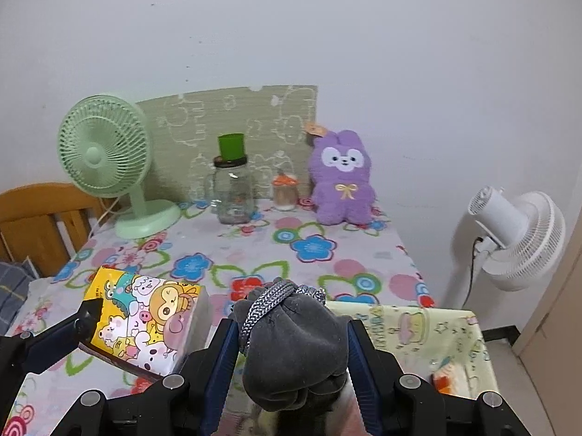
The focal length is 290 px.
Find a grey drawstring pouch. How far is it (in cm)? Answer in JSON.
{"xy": [293, 349], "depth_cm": 10.6}
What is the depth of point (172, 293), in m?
0.129
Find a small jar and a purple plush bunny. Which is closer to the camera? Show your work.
Small jar: at (285, 191), depth ≈ 62.8 cm
Purple plush bunny: at (342, 178), depth ≈ 57.0 cm
Compare the depths: 57.0 < 62.8
Closer to the camera: purple plush bunny
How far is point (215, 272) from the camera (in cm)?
46.6
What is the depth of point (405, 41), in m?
0.493
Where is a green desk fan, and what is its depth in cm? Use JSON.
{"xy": [106, 152], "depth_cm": 41.9}
